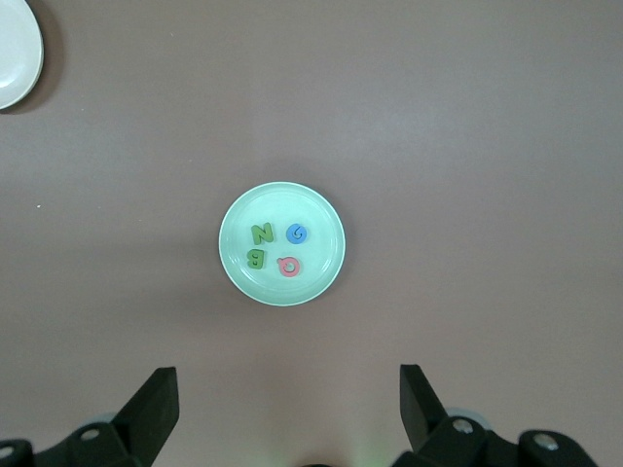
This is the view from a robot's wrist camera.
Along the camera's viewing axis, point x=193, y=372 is 65.4cm out.
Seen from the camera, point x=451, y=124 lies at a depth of 58.0cm.
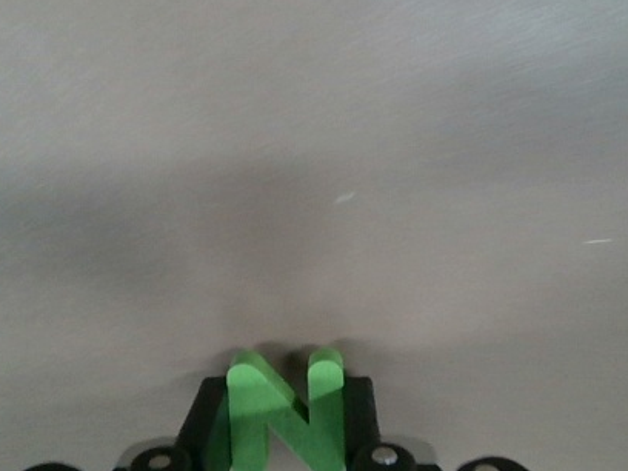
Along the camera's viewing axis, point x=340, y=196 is 15.9cm out.
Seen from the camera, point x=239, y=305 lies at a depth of 16.6cm.
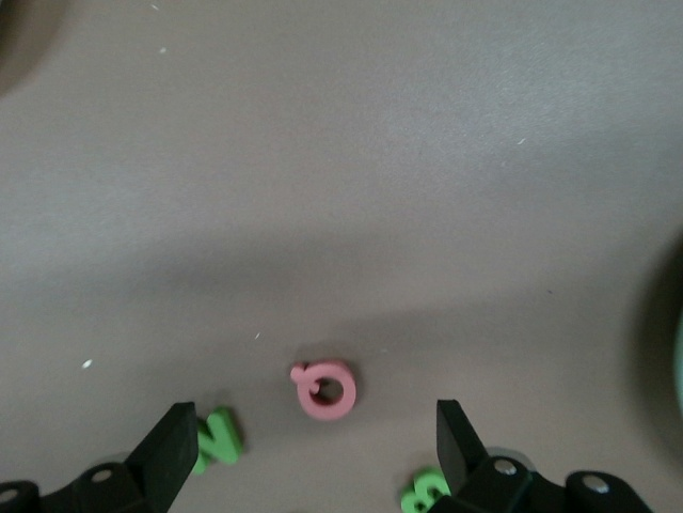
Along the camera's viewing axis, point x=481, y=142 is 21.0cm out.
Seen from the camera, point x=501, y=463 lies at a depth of 10.5cm.
